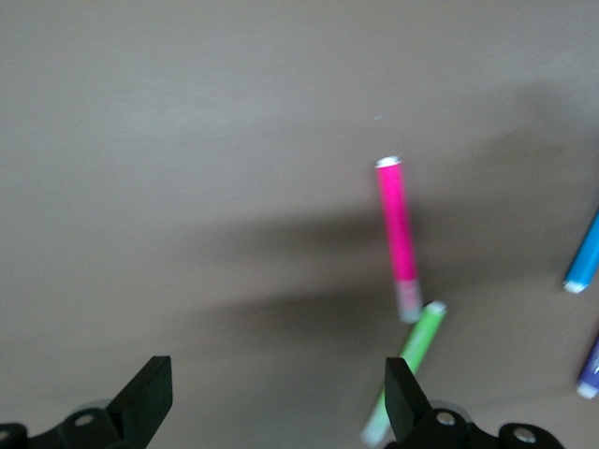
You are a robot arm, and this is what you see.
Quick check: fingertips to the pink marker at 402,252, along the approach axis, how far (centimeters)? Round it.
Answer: 12 cm ahead.
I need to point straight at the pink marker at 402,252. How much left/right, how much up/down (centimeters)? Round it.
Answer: 9 cm right and 3 cm up in the end effector's frame.
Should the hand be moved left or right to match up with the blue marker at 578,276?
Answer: Looks like right.
